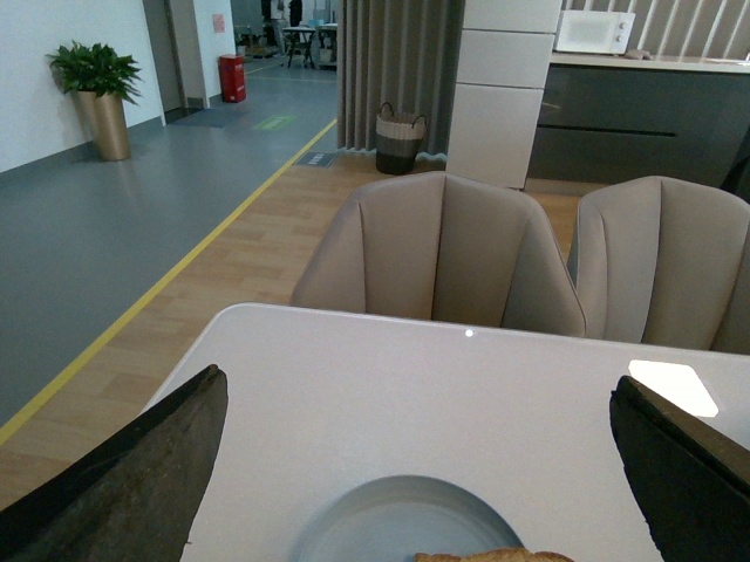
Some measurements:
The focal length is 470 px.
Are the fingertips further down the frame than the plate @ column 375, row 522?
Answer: No.
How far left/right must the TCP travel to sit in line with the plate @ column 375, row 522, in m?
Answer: 0.008m left.
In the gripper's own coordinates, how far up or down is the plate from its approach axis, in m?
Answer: 0.343m down.
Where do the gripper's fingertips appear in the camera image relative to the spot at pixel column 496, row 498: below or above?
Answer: Above.
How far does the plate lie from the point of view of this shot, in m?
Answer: 0.440m.
